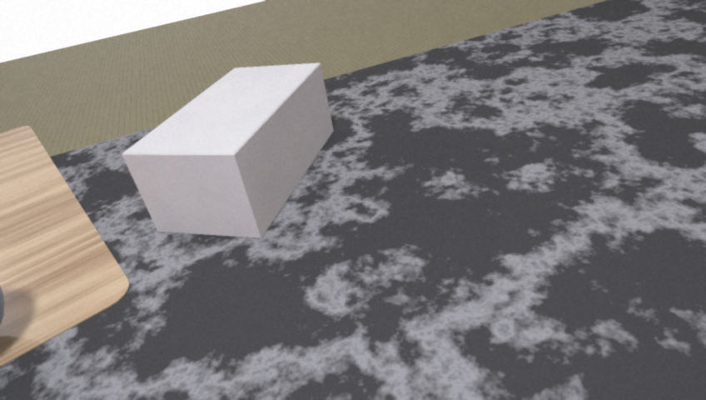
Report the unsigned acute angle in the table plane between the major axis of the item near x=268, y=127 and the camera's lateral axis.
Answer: Approx. 74°
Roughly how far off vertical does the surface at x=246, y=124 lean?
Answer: Approx. 90°
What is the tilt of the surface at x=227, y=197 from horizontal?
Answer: Approx. 90°
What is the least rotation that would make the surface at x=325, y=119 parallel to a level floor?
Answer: Approx. 90°
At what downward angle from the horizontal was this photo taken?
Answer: Approx. 33°
